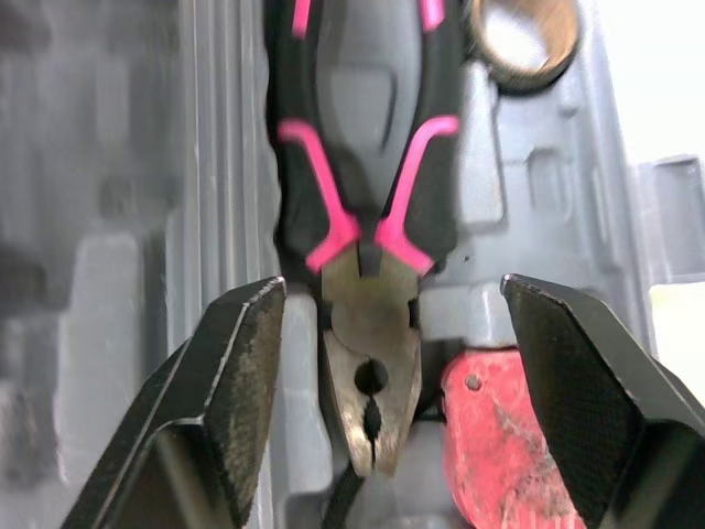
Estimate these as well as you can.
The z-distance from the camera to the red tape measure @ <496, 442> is 0.123 m.
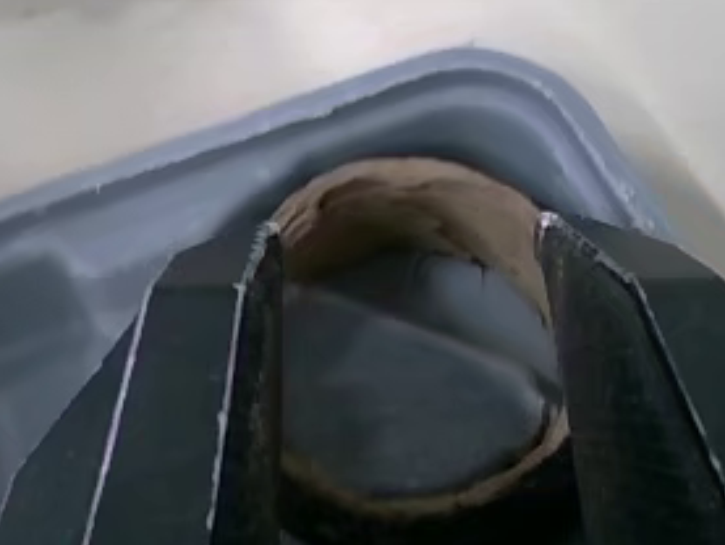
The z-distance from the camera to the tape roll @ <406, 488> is 0.109 m.
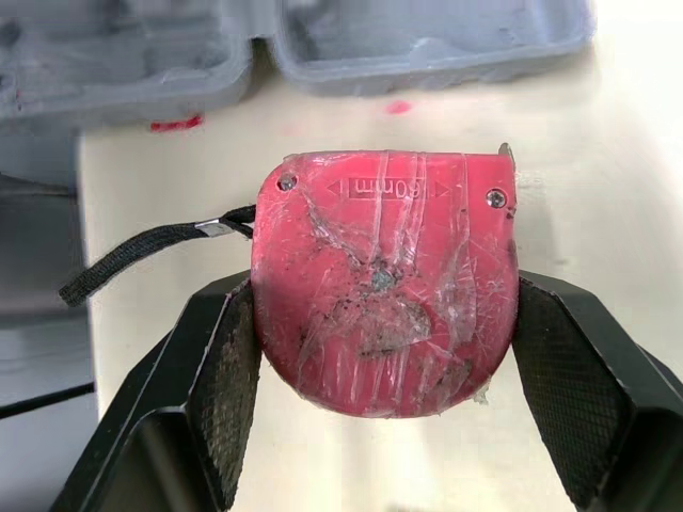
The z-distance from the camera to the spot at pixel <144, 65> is 0.149 m.
